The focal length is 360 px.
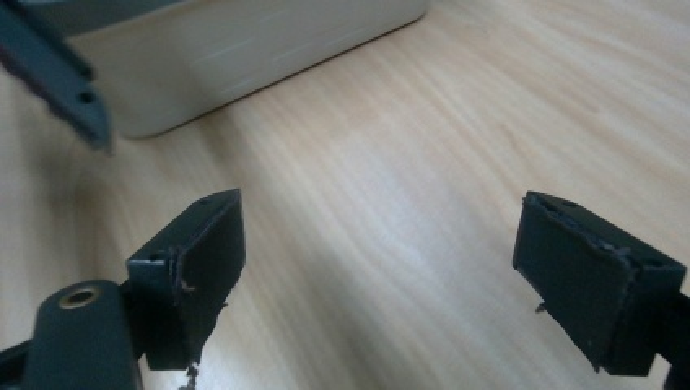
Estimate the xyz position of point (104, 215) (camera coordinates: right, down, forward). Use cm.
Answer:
(-12.7, 1.1, 18.7)

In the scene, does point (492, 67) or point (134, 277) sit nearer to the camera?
point (134, 277)

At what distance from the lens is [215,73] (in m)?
0.202

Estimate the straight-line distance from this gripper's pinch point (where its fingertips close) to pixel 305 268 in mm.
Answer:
69

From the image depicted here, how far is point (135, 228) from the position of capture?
0.599ft

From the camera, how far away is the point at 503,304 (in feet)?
0.517

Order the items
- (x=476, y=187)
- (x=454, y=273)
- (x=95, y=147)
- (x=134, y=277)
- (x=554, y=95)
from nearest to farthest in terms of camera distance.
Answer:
(x=134, y=277) < (x=95, y=147) < (x=454, y=273) < (x=476, y=187) < (x=554, y=95)

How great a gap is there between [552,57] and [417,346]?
22.0cm

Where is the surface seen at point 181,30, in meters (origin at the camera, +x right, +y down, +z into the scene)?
(-0.079, -0.080, 0.171)

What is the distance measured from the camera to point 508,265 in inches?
6.59

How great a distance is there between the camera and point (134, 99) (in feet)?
0.613

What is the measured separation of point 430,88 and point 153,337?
213 mm

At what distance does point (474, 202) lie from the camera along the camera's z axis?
186 mm

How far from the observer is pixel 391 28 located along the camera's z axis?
0.259m

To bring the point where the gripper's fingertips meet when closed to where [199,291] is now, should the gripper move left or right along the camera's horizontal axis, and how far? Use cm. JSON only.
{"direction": "left", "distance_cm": 3.8}

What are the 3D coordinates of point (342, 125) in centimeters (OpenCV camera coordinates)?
(-0.1, -4.2, 21.6)

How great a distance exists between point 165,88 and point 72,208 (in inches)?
3.23

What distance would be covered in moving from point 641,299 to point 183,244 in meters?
0.083

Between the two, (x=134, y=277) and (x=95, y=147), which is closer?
(x=134, y=277)

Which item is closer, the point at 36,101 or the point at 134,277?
the point at 134,277

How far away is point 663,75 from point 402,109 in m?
0.177

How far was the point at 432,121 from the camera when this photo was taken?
21.7 cm

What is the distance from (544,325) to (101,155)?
0.251 m

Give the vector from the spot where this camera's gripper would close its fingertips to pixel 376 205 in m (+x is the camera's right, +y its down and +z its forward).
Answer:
(0.008, -0.001, 0.074)

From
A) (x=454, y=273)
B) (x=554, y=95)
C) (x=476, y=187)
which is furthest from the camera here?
(x=554, y=95)

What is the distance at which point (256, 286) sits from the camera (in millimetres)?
165

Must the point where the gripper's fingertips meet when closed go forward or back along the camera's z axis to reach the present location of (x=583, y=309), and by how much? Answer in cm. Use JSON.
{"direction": "back", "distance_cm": 4.1}
